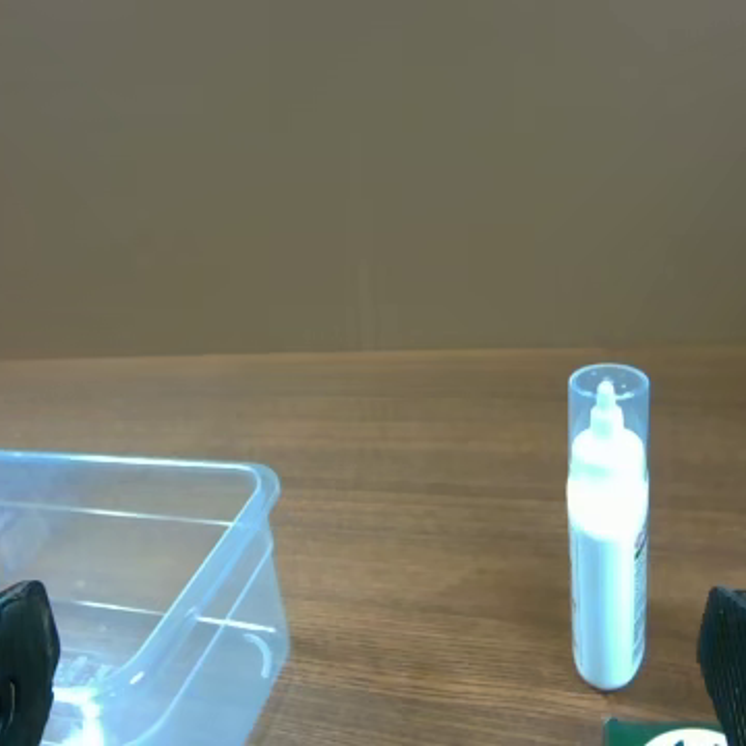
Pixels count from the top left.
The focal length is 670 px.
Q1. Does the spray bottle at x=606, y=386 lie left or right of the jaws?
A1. right

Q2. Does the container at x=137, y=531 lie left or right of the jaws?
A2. left

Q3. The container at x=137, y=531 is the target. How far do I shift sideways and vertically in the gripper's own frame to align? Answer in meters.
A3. left: 0.135 m, then down: 0.148 m

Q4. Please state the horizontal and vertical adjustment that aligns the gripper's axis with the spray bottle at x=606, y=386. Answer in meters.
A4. right: 0.077 m, then down: 0.038 m

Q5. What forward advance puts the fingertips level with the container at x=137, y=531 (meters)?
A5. ~0.208 m

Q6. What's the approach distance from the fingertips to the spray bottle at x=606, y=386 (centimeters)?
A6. ~15.3 cm

